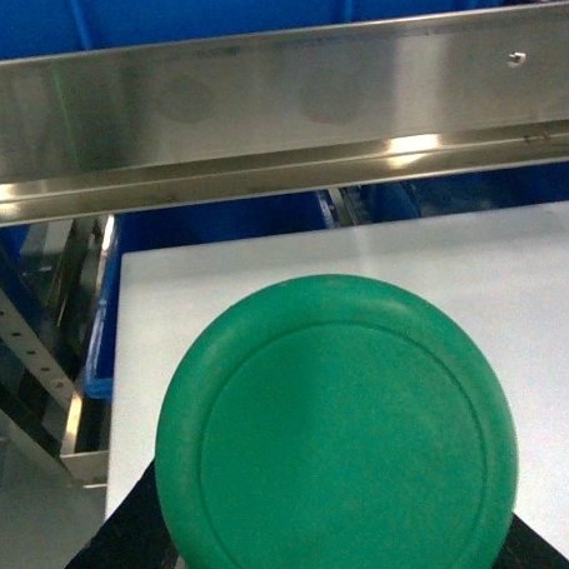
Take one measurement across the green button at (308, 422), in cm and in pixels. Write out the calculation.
True size ~ 4.6 cm
Endpoints: (158, 422), (513, 422)
Apparent size = 513 - 158 = 355 px
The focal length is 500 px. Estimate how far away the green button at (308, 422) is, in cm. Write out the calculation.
Depth = focal length * true size / apparent size = 500 * 4.6 / 355 = 6.5 cm
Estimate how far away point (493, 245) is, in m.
0.394
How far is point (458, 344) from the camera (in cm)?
6.3
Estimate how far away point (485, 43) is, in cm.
25.4
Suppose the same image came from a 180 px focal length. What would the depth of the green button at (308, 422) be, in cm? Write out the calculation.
Depth = focal length * true size / apparent size = 180 * 4.6 / 355 = 2.3 cm
